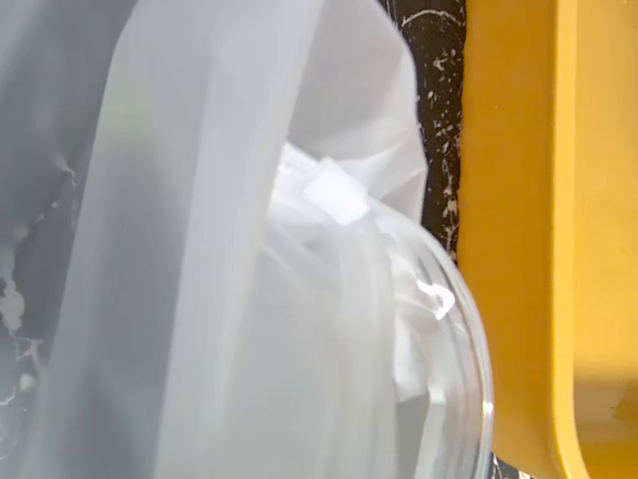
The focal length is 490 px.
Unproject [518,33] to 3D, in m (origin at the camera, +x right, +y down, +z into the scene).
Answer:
(0.073, -0.072, 0.197)

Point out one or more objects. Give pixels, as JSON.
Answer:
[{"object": "zip-top bag", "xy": [251, 355]}]

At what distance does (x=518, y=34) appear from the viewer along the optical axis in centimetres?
19.7

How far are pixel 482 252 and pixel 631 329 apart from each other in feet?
0.410

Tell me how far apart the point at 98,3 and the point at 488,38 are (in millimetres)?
160

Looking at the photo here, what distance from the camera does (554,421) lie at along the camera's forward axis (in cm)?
15.4

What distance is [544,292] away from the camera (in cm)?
16.4

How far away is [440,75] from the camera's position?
0.243 m

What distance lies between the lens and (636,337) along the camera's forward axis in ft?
0.910

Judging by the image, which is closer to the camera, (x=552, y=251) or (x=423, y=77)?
(x=552, y=251)

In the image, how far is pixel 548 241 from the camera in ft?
0.541

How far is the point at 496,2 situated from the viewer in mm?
217

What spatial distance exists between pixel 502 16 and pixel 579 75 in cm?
8.4

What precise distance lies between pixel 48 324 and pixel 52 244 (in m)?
0.026

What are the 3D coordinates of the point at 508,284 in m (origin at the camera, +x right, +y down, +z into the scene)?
(0.066, 0.016, 0.186)

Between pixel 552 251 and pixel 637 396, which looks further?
pixel 637 396

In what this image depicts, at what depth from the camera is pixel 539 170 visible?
0.174 m
